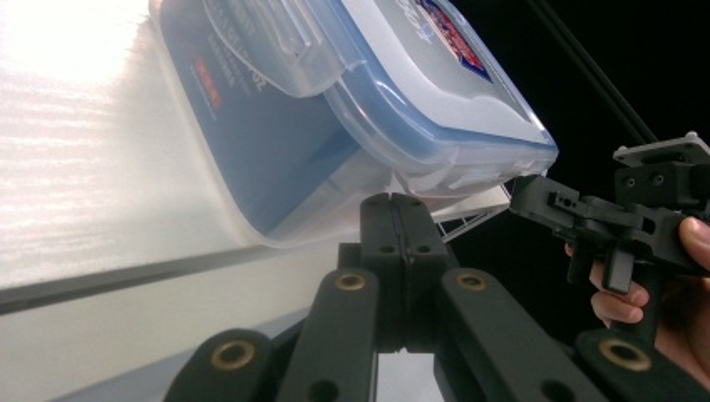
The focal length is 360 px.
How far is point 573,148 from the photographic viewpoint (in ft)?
3.45

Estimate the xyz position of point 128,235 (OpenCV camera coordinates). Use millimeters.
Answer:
(-58, 9, 93)

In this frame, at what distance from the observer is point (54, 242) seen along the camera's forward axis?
0.08 meters

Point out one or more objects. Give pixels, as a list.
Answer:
- container [352, 101]

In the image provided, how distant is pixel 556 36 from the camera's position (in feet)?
3.45

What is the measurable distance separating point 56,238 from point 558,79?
123.7 cm

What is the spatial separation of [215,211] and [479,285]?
0.08 m

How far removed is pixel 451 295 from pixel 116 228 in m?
0.08

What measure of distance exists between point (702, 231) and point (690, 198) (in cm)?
6.4

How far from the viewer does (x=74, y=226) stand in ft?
0.28

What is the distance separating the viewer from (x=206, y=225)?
4.32 inches

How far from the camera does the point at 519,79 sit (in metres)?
1.11

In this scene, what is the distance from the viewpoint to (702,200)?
0.24 meters

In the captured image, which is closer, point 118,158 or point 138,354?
point 118,158

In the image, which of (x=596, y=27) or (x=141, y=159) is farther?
(x=596, y=27)

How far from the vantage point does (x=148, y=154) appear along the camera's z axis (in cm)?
10.8

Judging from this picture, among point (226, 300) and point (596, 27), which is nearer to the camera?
point (226, 300)

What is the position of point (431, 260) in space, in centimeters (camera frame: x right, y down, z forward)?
(1.6, 1.3, 7.9)
